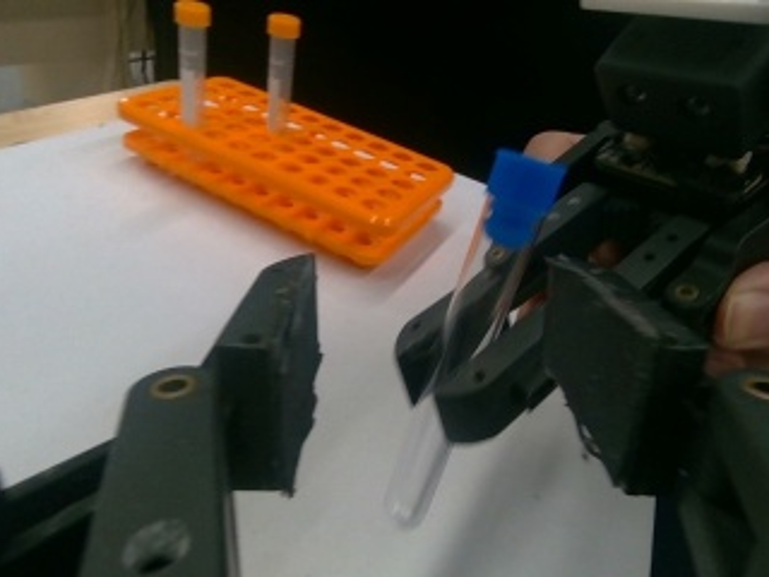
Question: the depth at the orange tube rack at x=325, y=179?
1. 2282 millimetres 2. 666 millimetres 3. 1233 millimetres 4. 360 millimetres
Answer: 4

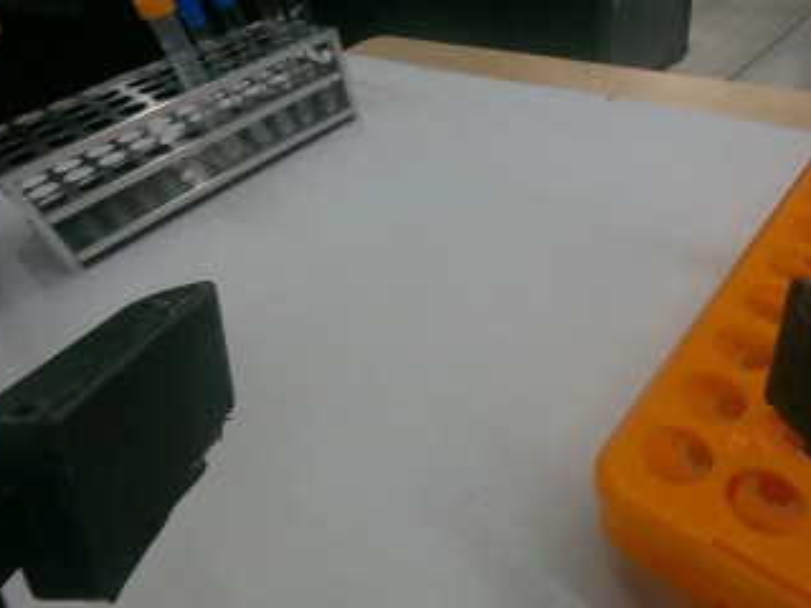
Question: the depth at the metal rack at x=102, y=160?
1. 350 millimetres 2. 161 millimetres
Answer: 1

